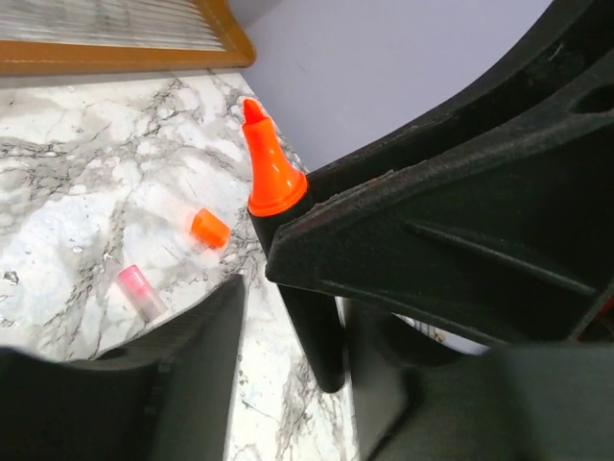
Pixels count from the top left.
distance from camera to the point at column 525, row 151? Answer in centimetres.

about 8 centimetres

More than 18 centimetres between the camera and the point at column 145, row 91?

yes

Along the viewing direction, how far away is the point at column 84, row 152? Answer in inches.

about 11 inches

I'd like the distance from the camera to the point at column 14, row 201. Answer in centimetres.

about 22 centimetres

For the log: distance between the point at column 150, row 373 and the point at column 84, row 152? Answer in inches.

about 11 inches

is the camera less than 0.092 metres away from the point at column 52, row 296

no

